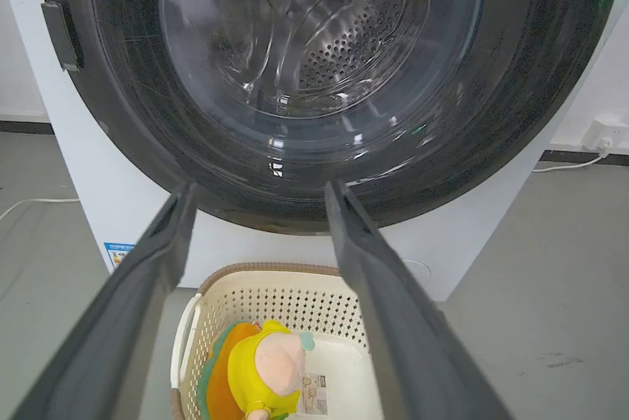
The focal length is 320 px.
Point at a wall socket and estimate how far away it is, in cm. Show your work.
Location: (609, 129)
Endpoints: (596, 150), (613, 119)
Span in the image = √((613 − 596)² + (150 − 119)²) = 35 px
Physical span ≈ 10.4 cm
Distance from the camera = focal length × physical span / span in the image = 320 × 10.4 / 35 = 95.1 cm
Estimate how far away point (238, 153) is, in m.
0.392
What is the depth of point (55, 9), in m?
0.269
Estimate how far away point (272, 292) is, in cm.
50.5
